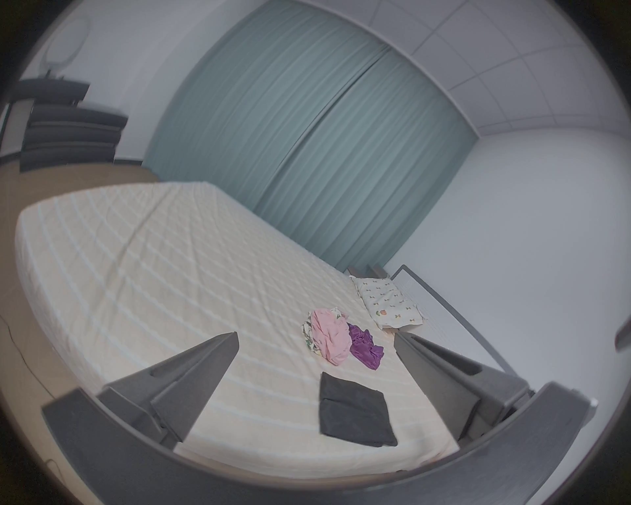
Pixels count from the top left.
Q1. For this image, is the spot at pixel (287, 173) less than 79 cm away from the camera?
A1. No.

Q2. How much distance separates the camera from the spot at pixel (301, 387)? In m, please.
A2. 0.42 m.

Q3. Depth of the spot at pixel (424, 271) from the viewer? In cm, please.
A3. 142 cm.

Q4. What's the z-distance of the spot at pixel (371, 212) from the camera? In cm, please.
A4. 179 cm.

